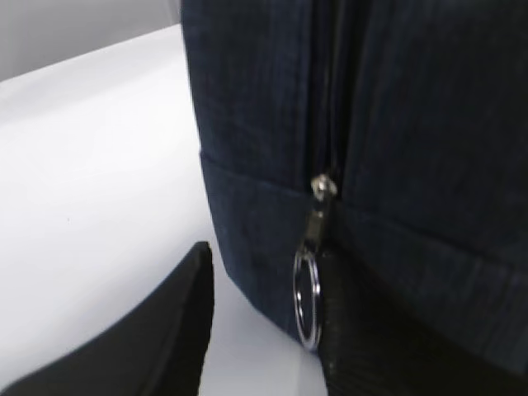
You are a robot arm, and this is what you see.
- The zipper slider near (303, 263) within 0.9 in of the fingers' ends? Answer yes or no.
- Yes.
